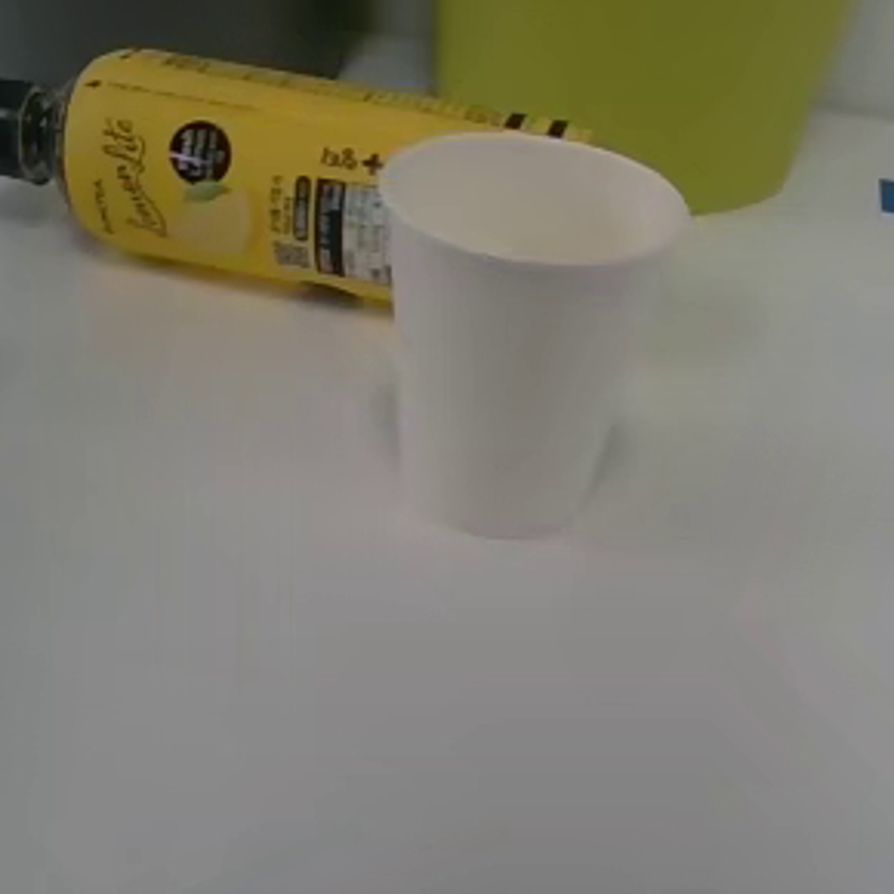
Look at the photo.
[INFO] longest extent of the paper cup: 98 millimeters
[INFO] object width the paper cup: 60 millimeters
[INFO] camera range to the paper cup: 268 millimeters
